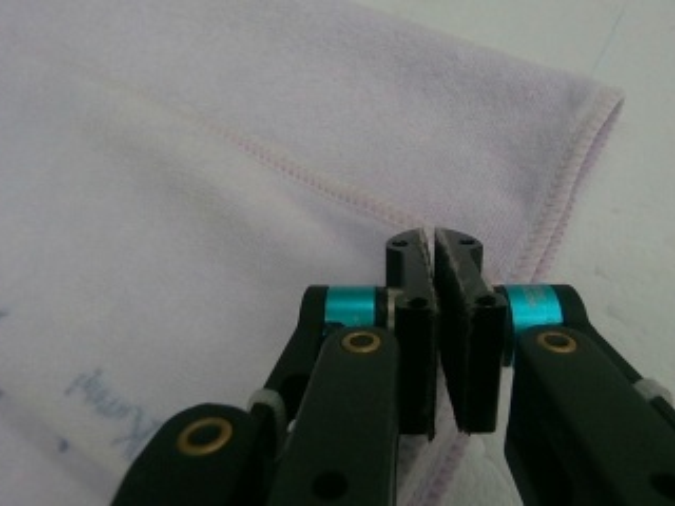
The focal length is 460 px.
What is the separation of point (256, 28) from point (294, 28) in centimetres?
1.5

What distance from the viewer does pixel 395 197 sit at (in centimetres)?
14.0

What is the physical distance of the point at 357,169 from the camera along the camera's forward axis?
14.6 centimetres

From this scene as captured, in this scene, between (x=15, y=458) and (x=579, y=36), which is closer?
(x=15, y=458)

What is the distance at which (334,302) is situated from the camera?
0.278 ft

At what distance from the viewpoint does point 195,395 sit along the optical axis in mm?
124

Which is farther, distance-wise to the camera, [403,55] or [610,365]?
[403,55]

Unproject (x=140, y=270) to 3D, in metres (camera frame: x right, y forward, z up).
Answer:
(-0.058, 0.142, -0.005)

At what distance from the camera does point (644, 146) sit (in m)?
0.135

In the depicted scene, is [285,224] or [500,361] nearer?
[500,361]

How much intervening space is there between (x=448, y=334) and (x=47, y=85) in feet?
0.585

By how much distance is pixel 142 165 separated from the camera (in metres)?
0.159

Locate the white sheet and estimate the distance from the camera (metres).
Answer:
(494, 140), 0.144 metres

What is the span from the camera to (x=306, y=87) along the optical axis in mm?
163

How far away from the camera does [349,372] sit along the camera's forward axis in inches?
2.49

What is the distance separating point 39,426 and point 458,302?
11.6 cm

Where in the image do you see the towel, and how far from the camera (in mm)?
[197,135], 161 mm

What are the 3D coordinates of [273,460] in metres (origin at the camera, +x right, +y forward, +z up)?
(-0.008, 0.062, -0.028)

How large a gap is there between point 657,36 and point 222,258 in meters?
0.168
